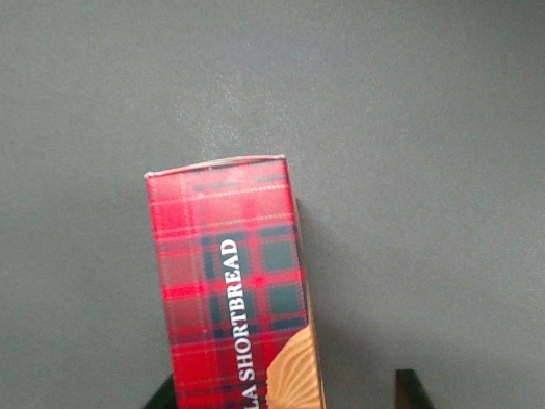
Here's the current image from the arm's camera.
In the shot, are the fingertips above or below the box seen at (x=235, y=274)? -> In the shot, the fingertips are below the box seen at (x=235, y=274).
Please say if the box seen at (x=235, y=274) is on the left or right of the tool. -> My answer: left.
